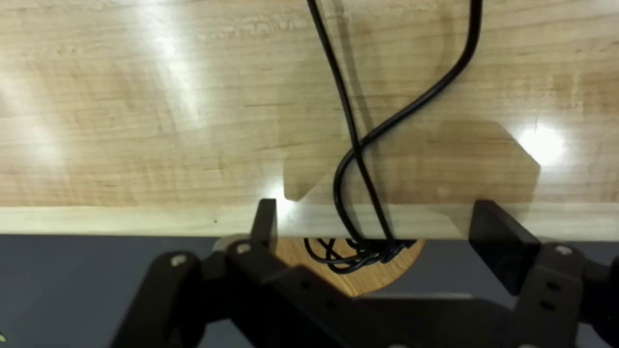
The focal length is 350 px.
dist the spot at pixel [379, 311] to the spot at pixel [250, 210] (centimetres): 10.9
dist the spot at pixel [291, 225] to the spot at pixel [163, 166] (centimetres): 7.2
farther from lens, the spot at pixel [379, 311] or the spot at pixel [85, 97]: spot at pixel [85, 97]
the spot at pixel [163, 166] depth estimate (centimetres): 18.1
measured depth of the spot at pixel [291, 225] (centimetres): 18.1
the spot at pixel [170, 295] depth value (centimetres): 9.0
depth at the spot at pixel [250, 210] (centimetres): 18.2
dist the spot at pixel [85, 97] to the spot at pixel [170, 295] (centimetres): 13.1
